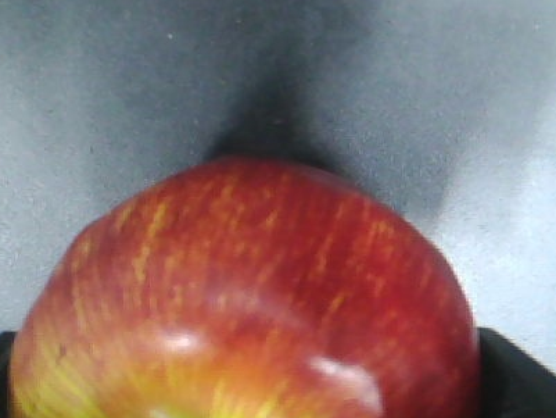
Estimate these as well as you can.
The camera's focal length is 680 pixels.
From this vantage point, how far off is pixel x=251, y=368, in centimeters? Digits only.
7.9
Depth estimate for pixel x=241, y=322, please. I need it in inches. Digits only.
3.2
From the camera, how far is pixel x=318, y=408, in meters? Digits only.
0.080
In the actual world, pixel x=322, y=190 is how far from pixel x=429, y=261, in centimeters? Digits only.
1.7
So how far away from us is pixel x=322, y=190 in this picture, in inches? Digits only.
3.7
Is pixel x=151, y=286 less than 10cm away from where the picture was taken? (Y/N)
Y
